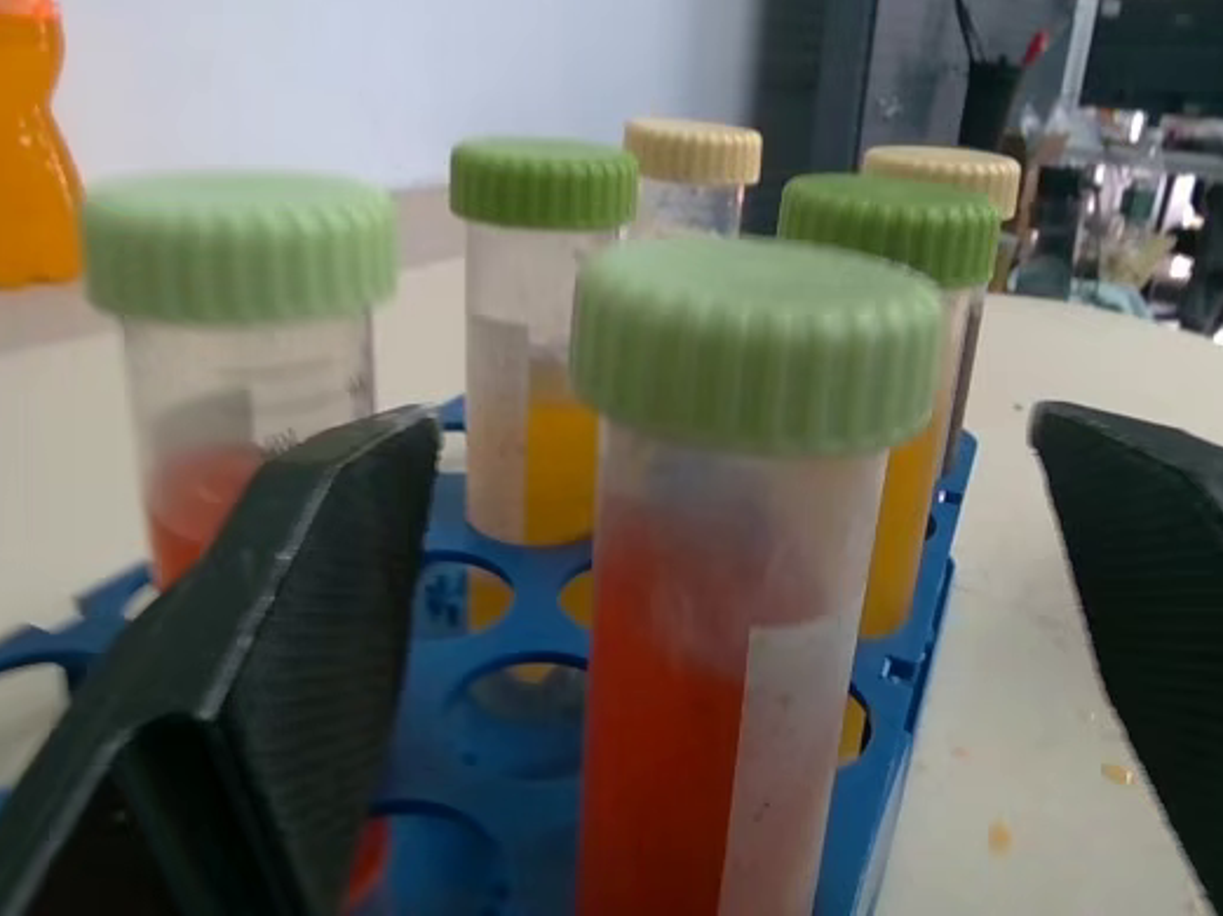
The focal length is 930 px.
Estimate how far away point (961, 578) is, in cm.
26.3
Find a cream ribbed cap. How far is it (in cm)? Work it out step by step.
Position in the image: (674, 151)
Edges: (691, 184), (694, 123)
Size in the image = √((694 − 691)² + (184 − 123)²) = 61 px
Real size ≈ 1.3 cm
Depth = focal length × real size / size in the image = 930 × 1.3 / 61 = 19.8 cm
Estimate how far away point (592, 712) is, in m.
0.095
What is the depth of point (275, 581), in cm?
6.3
